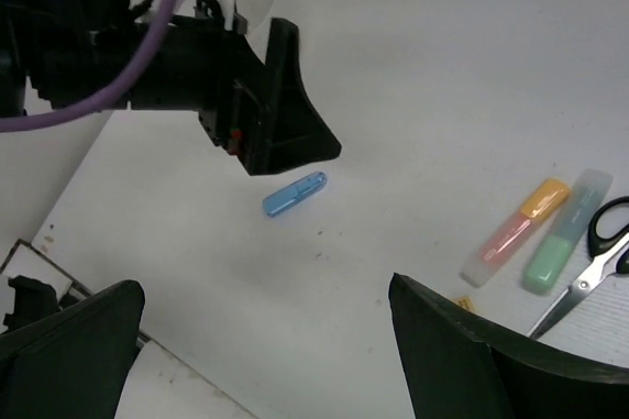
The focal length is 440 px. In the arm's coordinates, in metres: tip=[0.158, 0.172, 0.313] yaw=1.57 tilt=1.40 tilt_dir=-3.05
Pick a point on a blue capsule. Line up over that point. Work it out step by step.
Blue capsule: at (291, 195)
Spot straight below the gripper: (433, 396)
Error right in the picture ≈ -0.122 m
Error up in the picture ≈ 0.236 m
Picture right, in the arm's axes = (cos(yaw), sin(yaw)) = (cos(1.57), sin(1.57)) = (0.001, 1.000)
Picture up, in the arm's axes = (-sin(yaw), cos(yaw)) = (-1.000, 0.001)
Move = error right × picture right + error up × picture up = -0.122 × (0.001, 1.000) + 0.236 × (-1.000, 0.001) = (-0.236, -0.122) m
Goal = tip + move = (0.158, 0.172) + (-0.236, -0.122) = (-0.078, 0.050) m
Distance to move = √((-0.236)² + (-0.122)²) = 0.266 m
Lined up before moving (within 0.02 m)? 0.266 ≥ 0.02, so no
